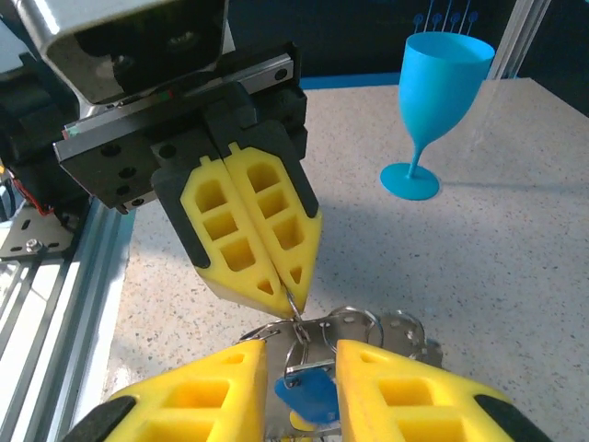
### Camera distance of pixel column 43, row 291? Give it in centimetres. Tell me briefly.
Relative to the camera, pixel column 43, row 291 sits at a depth of 33.5 cm.

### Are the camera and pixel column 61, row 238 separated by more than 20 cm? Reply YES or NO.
YES.

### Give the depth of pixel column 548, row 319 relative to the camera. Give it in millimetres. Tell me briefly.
The distance from the camera to pixel column 548, row 319 is 324 mm.

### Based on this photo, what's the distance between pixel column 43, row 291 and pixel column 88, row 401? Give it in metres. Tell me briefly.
The Euclidean distance from pixel column 43, row 291 to pixel column 88, row 401 measures 0.127 m.

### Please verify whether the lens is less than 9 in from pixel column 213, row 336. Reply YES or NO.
NO.

